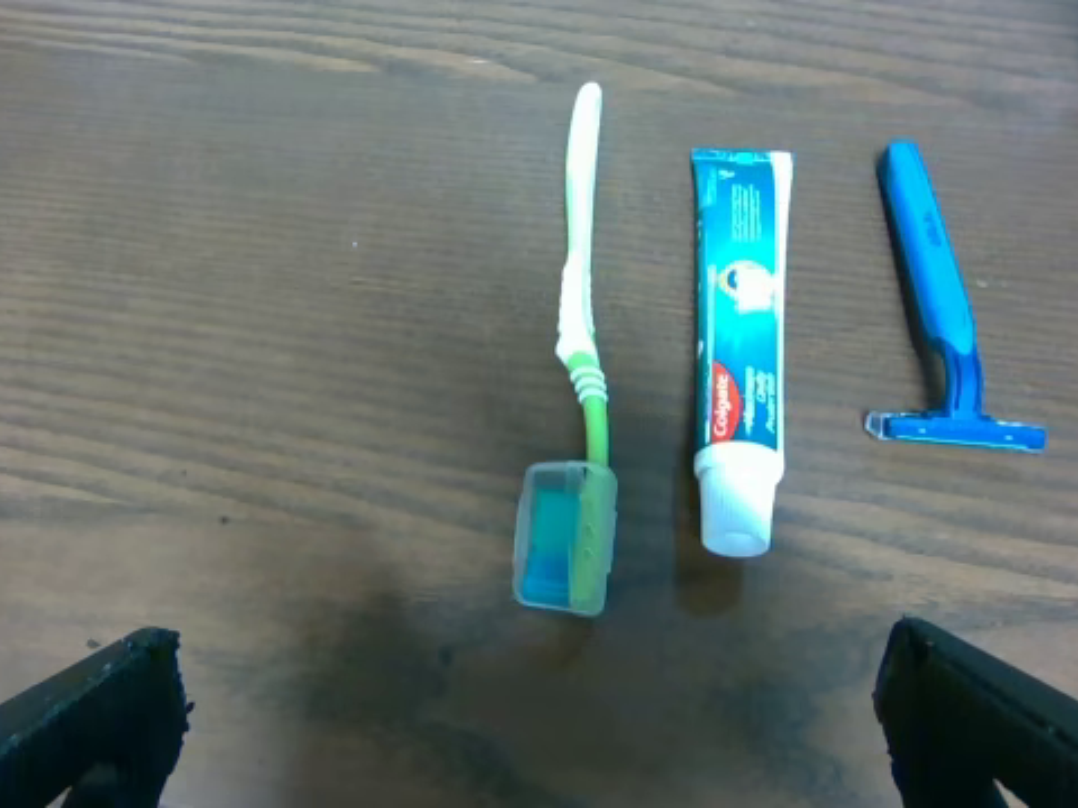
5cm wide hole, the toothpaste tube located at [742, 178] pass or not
yes
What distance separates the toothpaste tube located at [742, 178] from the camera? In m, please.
Estimated at 0.233m.
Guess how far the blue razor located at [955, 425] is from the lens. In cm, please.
Close to 19.3cm.
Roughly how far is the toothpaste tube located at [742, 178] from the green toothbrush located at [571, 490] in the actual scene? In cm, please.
roughly 12.2cm
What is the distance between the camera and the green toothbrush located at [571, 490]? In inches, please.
Looks like 7.2in.
